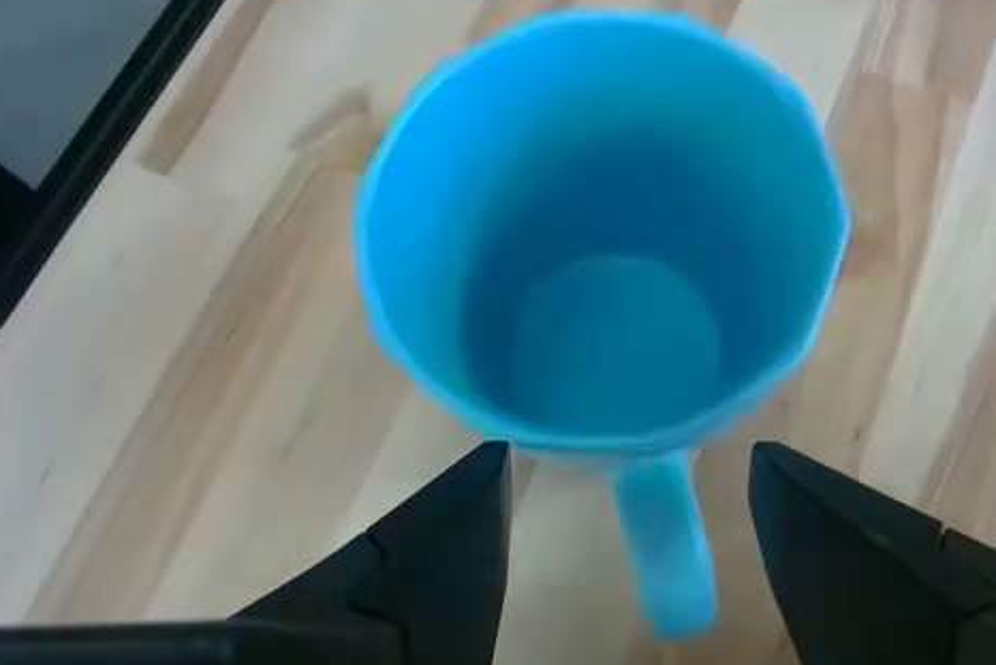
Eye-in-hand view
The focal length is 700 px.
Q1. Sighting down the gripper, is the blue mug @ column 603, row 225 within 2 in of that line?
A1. Yes

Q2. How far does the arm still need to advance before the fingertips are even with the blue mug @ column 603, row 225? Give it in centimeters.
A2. About 9.9 cm

